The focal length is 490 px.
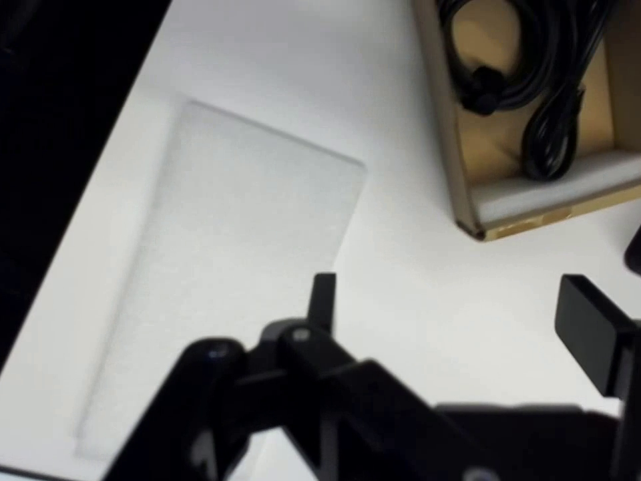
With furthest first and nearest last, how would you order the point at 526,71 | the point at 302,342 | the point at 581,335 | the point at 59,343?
the point at 59,343 → the point at 526,71 → the point at 581,335 → the point at 302,342

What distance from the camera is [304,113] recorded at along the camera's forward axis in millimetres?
300

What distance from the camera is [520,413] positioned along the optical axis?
0.093 meters

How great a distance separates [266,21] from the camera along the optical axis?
11.24 inches

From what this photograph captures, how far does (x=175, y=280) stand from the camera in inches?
12.62

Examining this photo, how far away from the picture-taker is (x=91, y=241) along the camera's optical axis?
31.1cm

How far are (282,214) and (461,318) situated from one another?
0.149 m

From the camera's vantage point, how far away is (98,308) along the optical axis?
32.1 cm

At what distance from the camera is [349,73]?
29.6 centimetres

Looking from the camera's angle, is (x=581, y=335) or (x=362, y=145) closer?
(x=581, y=335)

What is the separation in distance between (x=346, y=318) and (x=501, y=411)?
246mm

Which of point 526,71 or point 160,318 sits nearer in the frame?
point 526,71

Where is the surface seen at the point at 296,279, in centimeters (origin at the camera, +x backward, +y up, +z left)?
(-32.7, -2.6, 1.6)

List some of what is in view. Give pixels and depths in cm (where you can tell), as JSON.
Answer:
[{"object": "cable", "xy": [546, 54]}, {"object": "cardboard box", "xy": [639, 87], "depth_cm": 27.2}, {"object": "bench", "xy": [418, 268], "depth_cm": 33.3}, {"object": "foam sheet", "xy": [232, 241], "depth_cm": 31.8}]

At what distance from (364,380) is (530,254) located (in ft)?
0.927

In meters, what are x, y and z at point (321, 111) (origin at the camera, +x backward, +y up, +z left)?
(-0.301, 0.079, -0.001)

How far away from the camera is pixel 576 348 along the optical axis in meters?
0.144

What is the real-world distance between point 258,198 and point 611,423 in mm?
249
